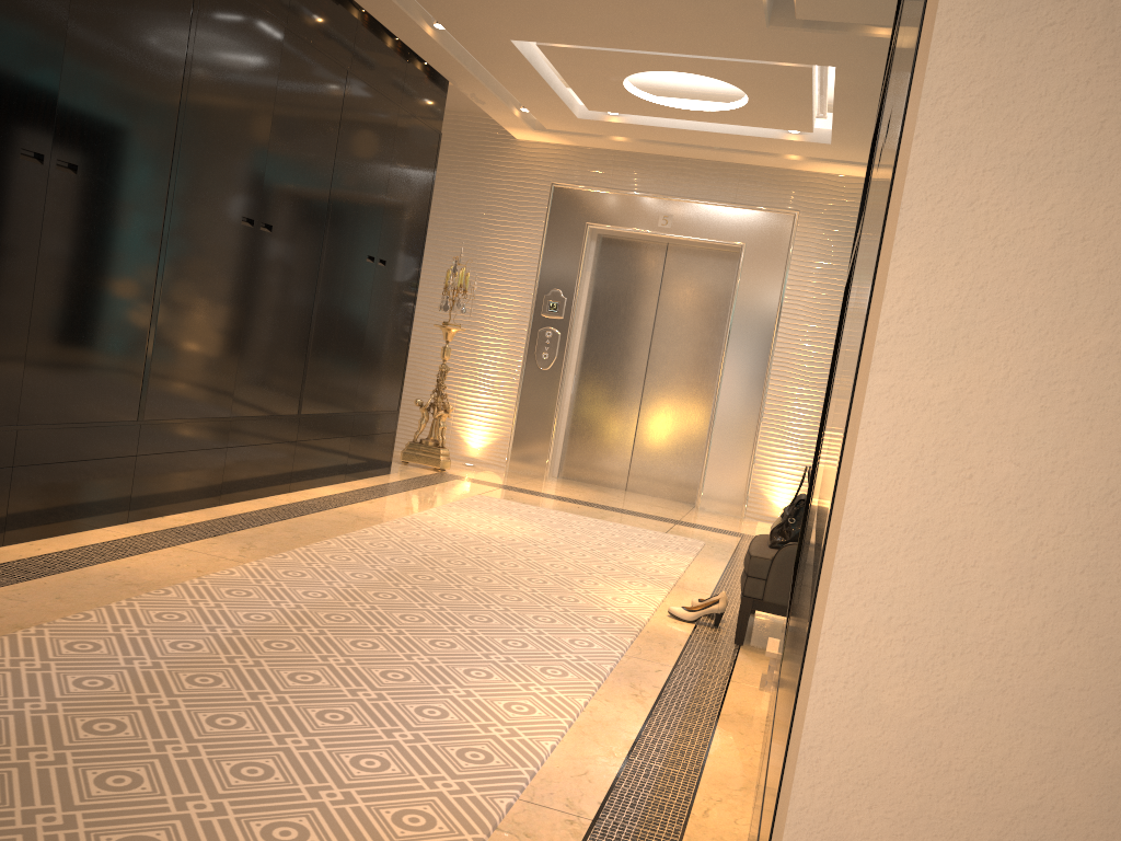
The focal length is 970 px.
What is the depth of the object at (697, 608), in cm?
403.8
